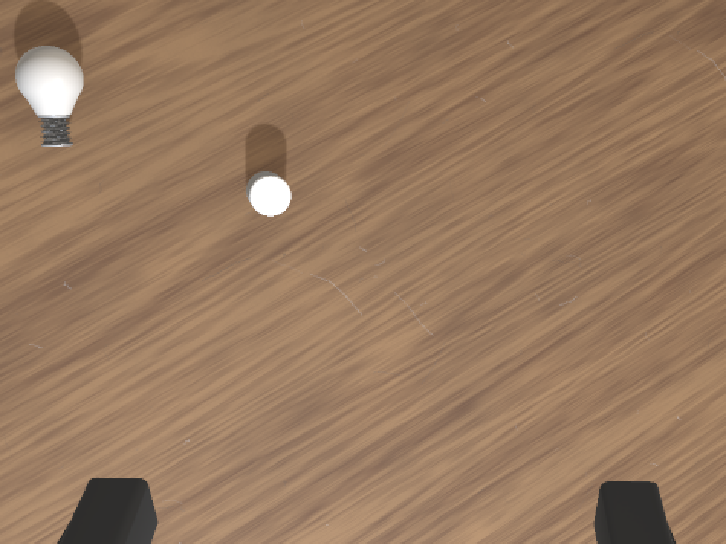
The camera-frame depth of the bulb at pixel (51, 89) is 336 millimetres.
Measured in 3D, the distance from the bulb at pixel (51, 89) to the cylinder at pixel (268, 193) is 90 millimetres.
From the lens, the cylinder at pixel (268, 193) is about 361 millimetres away.
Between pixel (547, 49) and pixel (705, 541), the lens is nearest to pixel (547, 49).
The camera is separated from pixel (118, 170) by 368 millimetres.
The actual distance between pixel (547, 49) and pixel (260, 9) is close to 134 millimetres.
